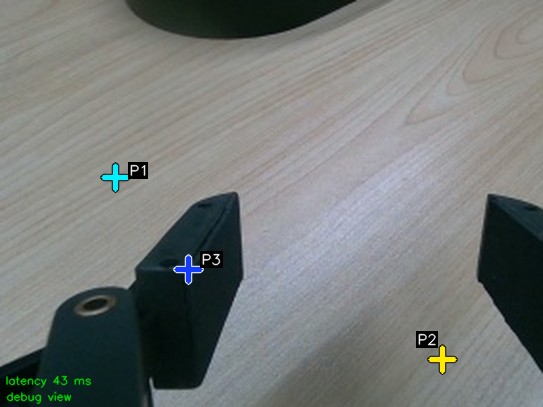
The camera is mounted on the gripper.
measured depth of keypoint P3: 3 inches
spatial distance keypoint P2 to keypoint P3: 4 inches
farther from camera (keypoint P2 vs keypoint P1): Keypoint P1
